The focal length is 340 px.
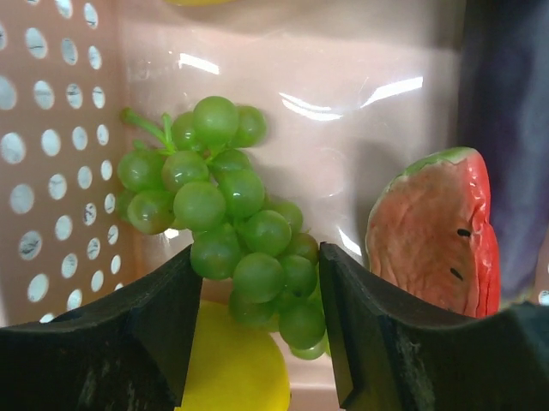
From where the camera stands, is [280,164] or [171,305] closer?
[171,305]

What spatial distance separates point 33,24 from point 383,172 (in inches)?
5.77

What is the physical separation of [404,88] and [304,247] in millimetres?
86

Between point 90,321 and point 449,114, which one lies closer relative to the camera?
point 90,321

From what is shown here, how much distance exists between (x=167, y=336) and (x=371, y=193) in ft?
0.383

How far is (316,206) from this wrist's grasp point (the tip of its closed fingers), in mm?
39

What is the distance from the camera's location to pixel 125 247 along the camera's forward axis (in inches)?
6.43

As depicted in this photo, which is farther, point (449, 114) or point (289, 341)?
point (449, 114)

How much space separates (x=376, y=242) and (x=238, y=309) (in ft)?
0.223

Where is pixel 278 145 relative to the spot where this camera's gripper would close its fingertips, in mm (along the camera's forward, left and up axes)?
(12, -6, 49)

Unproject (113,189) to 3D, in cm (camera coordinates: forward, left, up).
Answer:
(14.9, 7.3, 0.8)

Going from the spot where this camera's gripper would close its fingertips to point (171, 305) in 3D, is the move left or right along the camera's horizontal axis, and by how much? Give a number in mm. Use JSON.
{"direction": "left", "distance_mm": 24}

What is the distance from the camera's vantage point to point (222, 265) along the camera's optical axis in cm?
12.2

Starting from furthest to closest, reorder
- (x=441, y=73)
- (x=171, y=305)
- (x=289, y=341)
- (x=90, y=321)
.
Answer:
(x=441, y=73) → (x=289, y=341) → (x=171, y=305) → (x=90, y=321)

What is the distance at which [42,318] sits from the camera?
10.9 centimetres

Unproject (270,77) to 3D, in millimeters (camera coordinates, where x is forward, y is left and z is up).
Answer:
(152, 3, 59)

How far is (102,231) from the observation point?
0.142 meters

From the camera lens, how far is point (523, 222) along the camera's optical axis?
13.1cm

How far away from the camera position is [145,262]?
0.177 metres

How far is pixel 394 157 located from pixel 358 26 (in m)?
0.062

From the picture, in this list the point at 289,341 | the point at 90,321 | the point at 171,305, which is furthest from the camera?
the point at 289,341

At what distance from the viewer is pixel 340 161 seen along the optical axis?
163 mm

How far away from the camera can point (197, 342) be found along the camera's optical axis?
13.3cm

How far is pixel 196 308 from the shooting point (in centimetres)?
12.2

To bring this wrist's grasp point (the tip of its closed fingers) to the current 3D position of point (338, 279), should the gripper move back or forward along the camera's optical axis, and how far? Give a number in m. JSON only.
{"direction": "back", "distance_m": 0.046}

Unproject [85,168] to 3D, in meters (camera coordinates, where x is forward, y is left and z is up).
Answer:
(0.128, 0.074, 0.015)

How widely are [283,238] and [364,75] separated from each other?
3.28 inches
